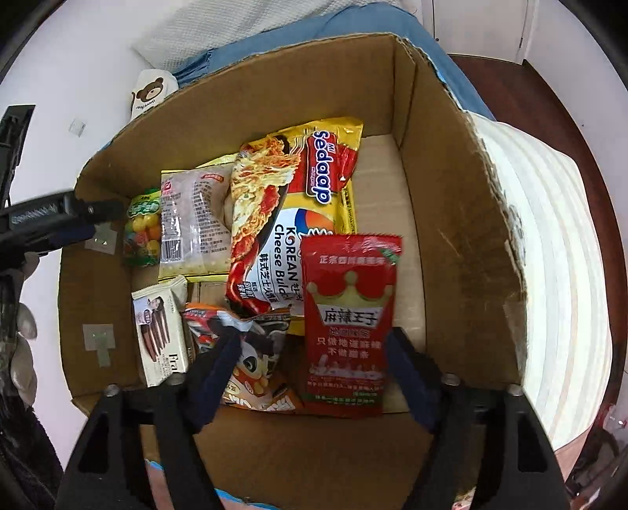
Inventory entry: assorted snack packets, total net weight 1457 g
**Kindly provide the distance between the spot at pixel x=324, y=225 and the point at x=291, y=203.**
3.1 centimetres

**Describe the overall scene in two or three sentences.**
An open cardboard box holding several colourful packaged goods is seen from above, with black gripper fingers reaching in from the bottom of the view. Blue fabric and pale striped fabric lie around the outside of the box. A white wall and a dark reddish-brown floor are visible beyond it.

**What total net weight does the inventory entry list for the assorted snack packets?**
The entry lists a total net weight of 1457 g.

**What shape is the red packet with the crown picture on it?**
A flat upright rectangle

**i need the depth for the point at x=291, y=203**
17.3 centimetres

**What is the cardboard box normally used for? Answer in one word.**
Storage

